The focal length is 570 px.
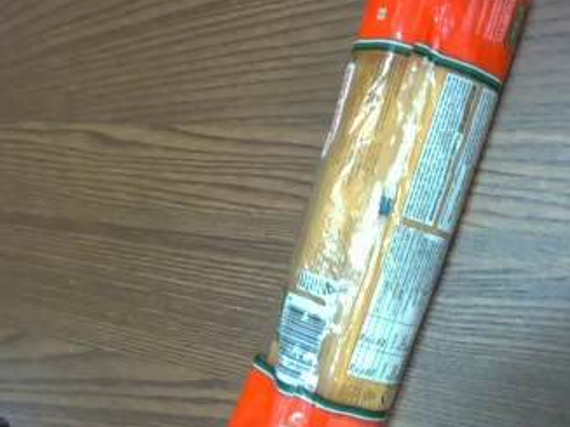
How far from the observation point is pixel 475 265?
30.3 centimetres

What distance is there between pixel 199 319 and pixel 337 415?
125 mm

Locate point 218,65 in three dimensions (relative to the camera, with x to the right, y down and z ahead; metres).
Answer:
(-0.044, -0.099, 0.388)

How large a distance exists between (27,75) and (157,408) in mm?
287

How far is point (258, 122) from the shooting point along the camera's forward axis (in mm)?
369

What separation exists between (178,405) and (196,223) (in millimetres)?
121

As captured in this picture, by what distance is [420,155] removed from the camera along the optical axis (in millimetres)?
280

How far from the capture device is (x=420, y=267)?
28.6cm

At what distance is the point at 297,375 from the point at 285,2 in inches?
9.26

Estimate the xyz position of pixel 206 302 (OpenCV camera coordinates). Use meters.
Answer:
(-0.051, 0.059, 0.370)

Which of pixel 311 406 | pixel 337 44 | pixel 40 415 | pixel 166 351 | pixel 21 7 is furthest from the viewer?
pixel 21 7

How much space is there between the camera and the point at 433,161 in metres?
0.281

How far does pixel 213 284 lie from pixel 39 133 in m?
0.202

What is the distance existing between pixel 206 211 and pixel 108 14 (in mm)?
178

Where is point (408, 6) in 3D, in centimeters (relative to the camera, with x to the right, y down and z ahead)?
(6.0, -10.1, 28.0)

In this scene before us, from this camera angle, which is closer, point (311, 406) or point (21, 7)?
point (311, 406)

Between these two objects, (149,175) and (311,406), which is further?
(149,175)

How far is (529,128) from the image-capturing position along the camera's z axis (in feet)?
0.985

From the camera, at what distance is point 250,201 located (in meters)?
0.365

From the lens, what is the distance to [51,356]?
42.1cm

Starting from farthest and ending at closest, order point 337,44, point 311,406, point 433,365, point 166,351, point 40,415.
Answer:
point 40,415
point 166,351
point 337,44
point 433,365
point 311,406

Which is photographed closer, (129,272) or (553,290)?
(553,290)

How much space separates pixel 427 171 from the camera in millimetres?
281
